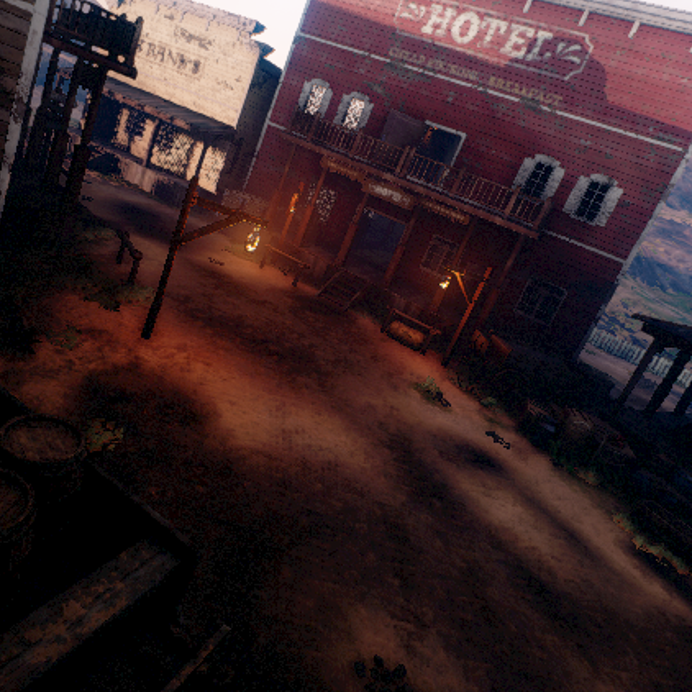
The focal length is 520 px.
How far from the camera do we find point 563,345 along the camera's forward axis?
20.1 meters

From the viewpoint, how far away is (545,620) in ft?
25.6

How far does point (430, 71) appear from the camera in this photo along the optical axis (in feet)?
66.1

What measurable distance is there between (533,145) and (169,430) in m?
17.2

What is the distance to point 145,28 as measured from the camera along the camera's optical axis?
24747mm

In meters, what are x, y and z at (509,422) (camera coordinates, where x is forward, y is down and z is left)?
(14.53, 1.95, -4.28)

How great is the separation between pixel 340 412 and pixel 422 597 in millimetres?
4404

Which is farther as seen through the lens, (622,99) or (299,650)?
(622,99)

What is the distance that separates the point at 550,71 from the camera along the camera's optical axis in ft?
61.2

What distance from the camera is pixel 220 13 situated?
74.4ft

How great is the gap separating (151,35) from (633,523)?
28.2m

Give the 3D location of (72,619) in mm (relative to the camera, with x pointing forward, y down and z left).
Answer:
(3292, 1662, 1688)

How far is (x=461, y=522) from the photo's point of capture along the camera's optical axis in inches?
361

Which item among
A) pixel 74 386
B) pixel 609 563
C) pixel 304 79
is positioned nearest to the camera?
pixel 74 386

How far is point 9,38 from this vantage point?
6887 mm

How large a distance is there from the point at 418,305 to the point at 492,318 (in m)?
3.71

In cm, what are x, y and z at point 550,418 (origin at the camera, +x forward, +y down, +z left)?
(1360, 173, -500)

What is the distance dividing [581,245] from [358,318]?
8.62 m

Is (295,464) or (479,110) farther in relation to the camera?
(479,110)

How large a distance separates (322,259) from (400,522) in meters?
13.2

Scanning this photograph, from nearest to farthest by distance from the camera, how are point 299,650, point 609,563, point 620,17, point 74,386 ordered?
point 299,650 → point 74,386 → point 609,563 → point 620,17

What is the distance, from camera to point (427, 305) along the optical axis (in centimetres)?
1950

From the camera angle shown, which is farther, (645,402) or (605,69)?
(645,402)
